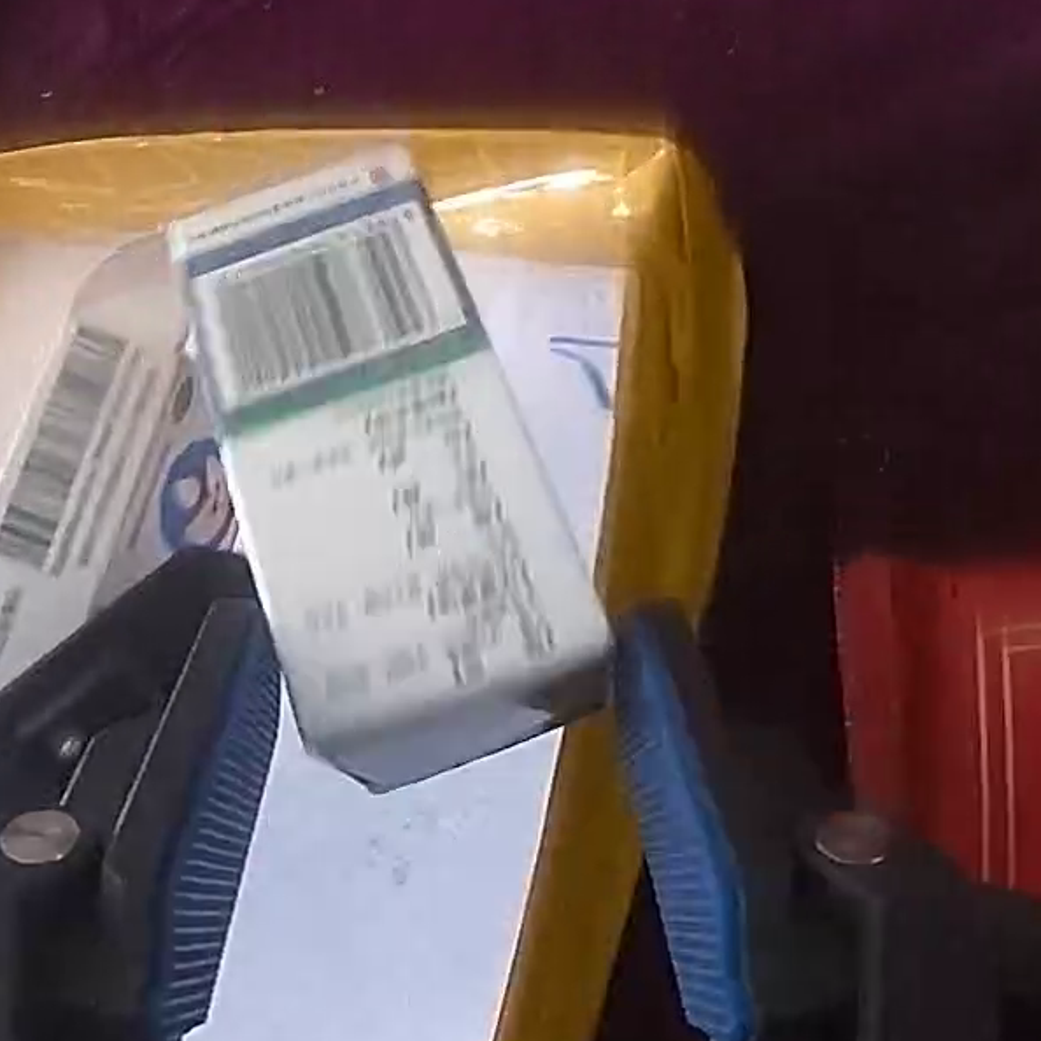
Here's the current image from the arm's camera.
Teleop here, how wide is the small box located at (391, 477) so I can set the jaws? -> roughly 3.4 centimetres
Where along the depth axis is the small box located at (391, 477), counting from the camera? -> roughly 12.1 centimetres
